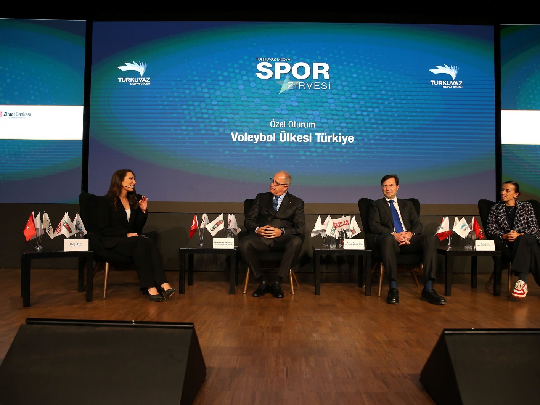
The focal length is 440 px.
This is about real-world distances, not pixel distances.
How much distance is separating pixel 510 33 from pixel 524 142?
143 cm

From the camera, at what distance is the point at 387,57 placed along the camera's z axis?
554cm

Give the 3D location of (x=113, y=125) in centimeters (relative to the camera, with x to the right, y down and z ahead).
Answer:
(-199, -98, 561)

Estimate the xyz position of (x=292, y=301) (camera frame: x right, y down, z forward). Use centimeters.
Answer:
(20, 88, 386)

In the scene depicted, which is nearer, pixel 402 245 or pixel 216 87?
pixel 402 245

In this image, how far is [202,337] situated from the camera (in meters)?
2.72

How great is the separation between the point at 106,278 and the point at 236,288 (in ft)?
4.09

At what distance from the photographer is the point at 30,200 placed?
18.6ft

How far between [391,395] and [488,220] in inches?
126

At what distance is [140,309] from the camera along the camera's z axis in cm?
347

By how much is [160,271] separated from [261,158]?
2207 mm

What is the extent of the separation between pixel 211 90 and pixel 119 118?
1.23 metres

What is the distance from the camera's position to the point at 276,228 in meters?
4.37

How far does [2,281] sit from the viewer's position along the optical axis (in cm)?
468

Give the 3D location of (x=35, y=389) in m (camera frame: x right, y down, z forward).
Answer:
(-0.79, 0.64, 1.50)

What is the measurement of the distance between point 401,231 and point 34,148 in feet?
15.4

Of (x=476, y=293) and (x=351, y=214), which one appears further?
(x=351, y=214)

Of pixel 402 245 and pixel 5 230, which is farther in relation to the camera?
pixel 5 230

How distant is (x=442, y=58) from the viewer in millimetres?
5536

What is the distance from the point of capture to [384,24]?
556 centimetres

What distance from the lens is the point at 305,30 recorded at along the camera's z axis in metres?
5.55
